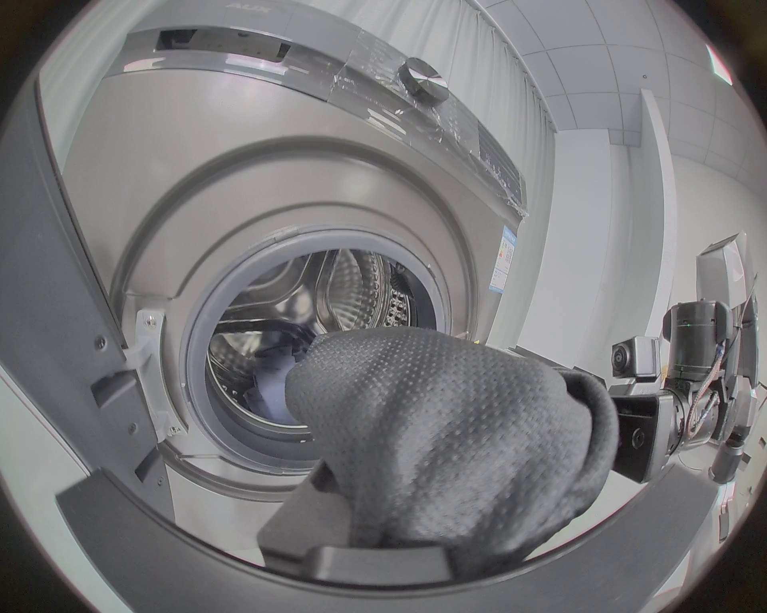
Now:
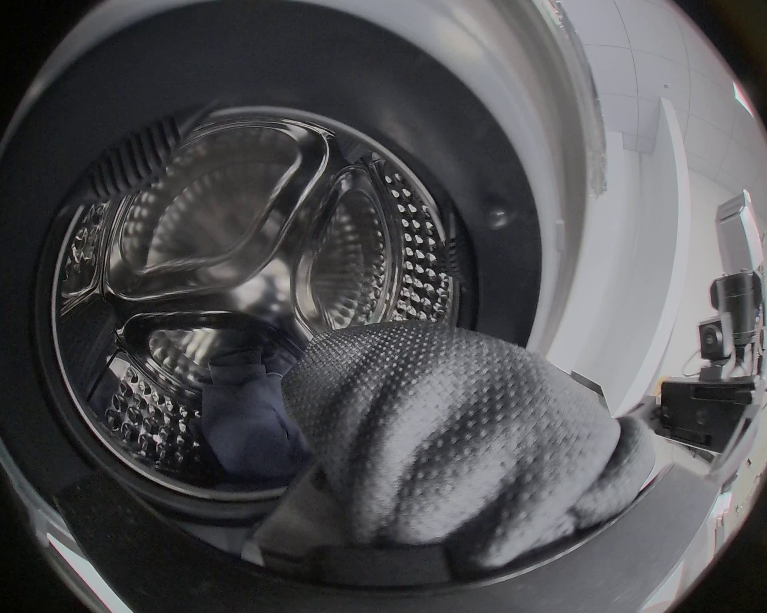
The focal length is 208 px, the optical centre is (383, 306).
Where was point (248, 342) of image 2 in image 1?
[282, 341]
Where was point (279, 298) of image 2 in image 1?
[304, 309]
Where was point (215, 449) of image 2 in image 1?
[266, 404]
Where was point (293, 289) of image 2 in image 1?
[313, 303]
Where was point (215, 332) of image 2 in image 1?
[261, 333]
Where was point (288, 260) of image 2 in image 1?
[309, 286]
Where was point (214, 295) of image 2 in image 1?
[260, 309]
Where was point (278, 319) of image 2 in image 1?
[304, 323]
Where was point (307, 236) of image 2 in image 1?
[320, 267]
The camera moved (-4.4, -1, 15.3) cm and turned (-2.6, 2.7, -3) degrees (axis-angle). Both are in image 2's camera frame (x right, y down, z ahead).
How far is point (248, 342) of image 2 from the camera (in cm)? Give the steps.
Match in image 1: (282, 341)
Lens distortion: too large to triangulate
Depth by eye ~ 31.2 cm
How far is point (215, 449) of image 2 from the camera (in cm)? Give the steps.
Match in image 1: (266, 404)
Lens distortion: too large to triangulate
Depth by eye ~ 15.9 cm
